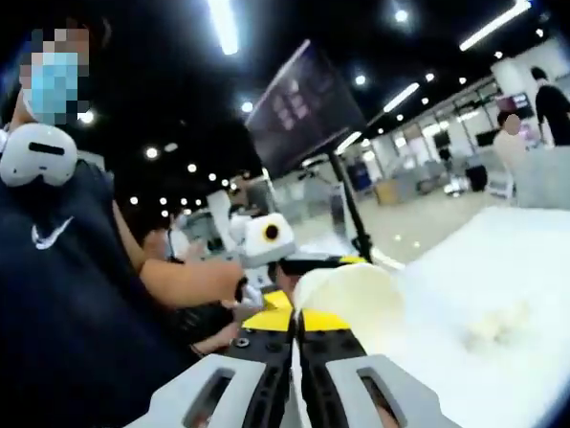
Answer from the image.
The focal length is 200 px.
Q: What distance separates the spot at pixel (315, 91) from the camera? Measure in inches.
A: 21.3 in
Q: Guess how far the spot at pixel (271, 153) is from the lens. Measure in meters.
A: 0.878 m
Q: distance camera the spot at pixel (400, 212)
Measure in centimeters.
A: 429.6 cm
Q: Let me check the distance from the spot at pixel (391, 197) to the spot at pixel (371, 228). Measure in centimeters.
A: 158.7 cm
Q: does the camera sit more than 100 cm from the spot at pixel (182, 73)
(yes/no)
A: Yes
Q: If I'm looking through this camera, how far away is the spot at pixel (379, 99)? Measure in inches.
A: 146.6 in
